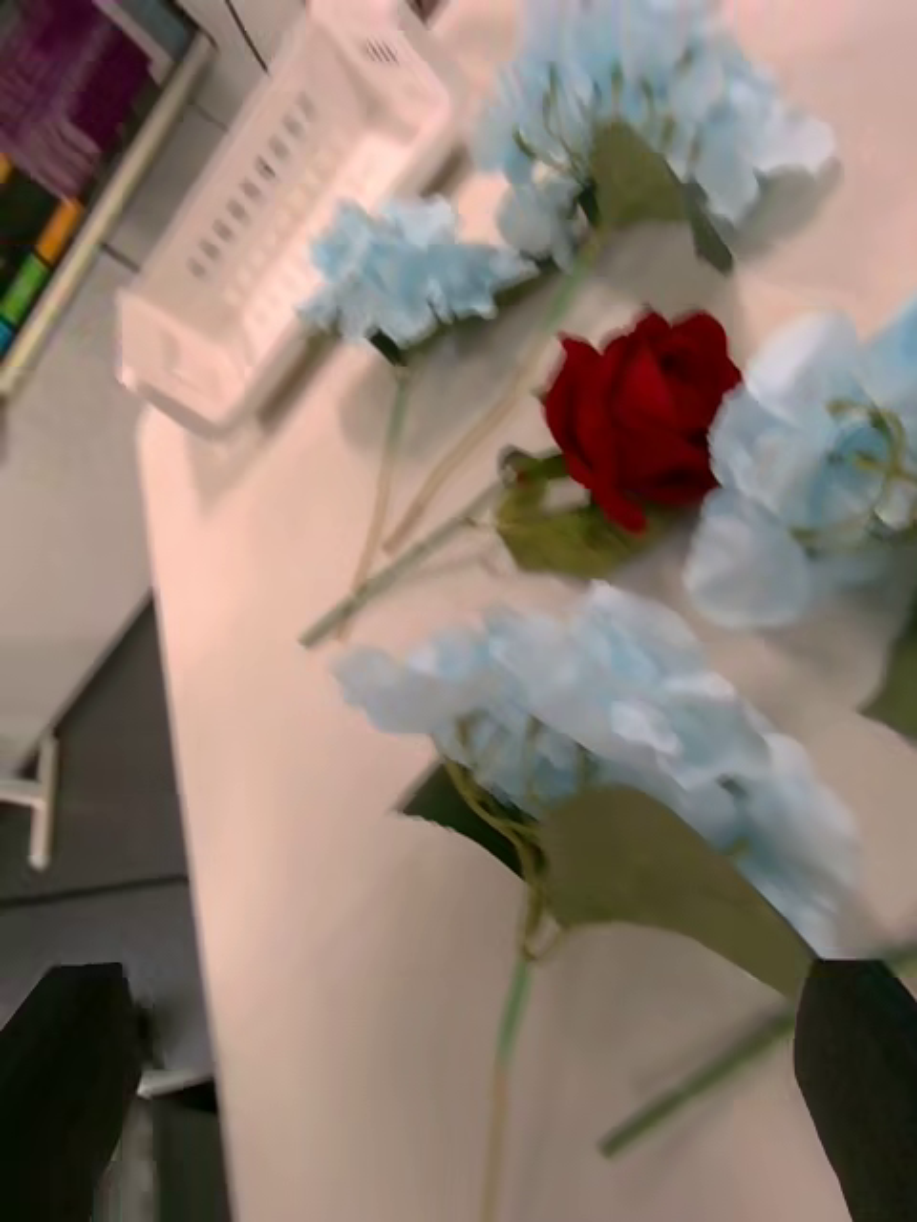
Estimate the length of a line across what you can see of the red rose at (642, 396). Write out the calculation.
Actual size ~ 7.1 cm
Edge pixels: (619, 334), (683, 505)
Apparent size = sqrt((683 - 619)**2 + (505 - 334)**2) = 183 px
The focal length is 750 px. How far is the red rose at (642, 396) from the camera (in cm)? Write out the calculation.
Distance from the camera = focal length * actual size / apparent size = 750 * 7.1 / 183 = 29.1 cm
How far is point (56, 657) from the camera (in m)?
2.88
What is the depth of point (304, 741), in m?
0.45
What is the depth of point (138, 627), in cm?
289.8
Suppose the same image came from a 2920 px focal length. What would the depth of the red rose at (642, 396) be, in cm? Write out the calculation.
Distance from the camera = focal length * actual size / apparent size = 2920 * 7.1 / 183 = 113.3 cm
